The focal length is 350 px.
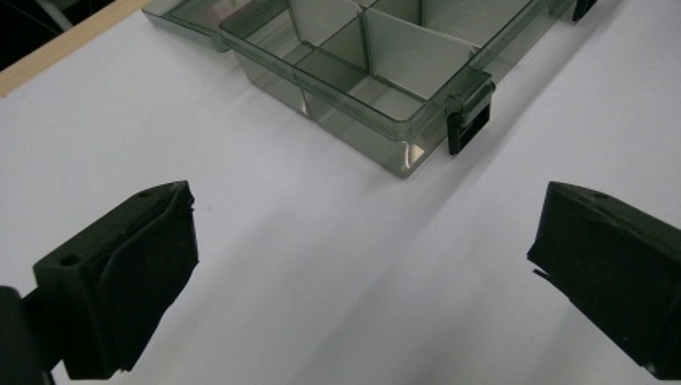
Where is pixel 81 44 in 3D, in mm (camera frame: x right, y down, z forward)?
(-253, -145, 337)

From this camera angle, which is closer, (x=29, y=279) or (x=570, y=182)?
(x=570, y=182)

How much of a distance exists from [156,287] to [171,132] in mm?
166

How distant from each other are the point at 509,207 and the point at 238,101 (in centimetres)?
16.5

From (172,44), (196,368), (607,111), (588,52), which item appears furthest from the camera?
(172,44)

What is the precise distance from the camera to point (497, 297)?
5.16 inches

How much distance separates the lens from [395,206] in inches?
6.26

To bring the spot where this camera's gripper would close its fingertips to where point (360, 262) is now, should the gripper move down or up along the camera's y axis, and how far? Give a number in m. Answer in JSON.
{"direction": "down", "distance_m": 0.028}

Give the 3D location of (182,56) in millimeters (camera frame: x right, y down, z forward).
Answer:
(-117, -100, 256)

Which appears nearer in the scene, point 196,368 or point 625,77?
point 196,368

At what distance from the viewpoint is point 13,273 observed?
0.587ft

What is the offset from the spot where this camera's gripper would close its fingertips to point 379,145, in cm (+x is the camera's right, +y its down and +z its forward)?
(0.8, -2.3, 4.3)

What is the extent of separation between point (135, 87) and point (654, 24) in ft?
1.056

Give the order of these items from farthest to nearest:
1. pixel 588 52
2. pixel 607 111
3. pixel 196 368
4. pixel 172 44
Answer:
pixel 172 44, pixel 588 52, pixel 607 111, pixel 196 368

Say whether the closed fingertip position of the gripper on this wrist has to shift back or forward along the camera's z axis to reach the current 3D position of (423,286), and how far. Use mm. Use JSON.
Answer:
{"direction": "forward", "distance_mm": 27}

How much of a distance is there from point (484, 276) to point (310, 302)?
0.229 feet

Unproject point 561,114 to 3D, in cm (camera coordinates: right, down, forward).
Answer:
(10.8, -3.8, 16.9)

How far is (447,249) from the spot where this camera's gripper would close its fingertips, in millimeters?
52

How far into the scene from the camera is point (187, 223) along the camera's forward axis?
8.6cm

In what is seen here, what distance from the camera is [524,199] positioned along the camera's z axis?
5.89 inches

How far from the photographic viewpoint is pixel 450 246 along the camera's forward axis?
0.145 metres

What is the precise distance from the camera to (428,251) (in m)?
0.146

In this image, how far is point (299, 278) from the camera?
0.490 feet

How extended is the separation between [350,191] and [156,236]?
10.4cm

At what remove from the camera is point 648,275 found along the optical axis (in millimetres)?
62

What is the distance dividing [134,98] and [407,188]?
0.658 ft

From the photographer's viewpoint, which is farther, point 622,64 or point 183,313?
point 622,64
